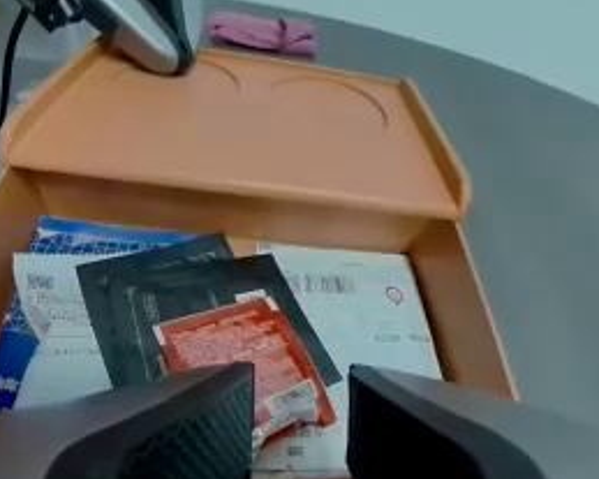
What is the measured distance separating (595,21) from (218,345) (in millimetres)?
943

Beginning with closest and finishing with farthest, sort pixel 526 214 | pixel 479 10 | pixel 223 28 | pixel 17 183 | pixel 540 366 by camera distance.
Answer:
pixel 17 183, pixel 540 366, pixel 526 214, pixel 223 28, pixel 479 10

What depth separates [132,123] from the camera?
17.0cm

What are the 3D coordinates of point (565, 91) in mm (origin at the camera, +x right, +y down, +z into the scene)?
(639, -342, 665)

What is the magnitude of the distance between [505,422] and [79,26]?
0.489m

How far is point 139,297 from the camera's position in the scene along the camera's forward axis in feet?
0.504

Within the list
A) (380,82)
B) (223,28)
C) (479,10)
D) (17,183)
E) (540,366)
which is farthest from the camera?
(479,10)

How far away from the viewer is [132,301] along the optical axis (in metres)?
0.152

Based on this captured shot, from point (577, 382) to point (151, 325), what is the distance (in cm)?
26.5

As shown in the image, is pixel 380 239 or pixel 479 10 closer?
pixel 380 239

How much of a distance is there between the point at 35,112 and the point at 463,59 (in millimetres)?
726

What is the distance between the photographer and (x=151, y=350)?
0.459 feet

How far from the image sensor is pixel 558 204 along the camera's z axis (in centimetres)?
33.1

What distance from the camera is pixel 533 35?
587 millimetres

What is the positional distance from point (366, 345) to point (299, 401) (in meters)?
0.052

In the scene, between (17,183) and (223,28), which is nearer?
(17,183)

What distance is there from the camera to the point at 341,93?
22.9 centimetres

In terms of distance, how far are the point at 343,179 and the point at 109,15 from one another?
173 millimetres

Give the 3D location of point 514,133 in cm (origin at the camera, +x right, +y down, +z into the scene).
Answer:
(30.3, -14.5, 42.8)

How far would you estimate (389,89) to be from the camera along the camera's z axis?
0.251 metres

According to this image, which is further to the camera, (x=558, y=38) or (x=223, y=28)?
(x=558, y=38)

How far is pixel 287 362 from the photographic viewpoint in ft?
0.481

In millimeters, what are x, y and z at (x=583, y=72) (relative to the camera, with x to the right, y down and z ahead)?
(679, -382, 630)
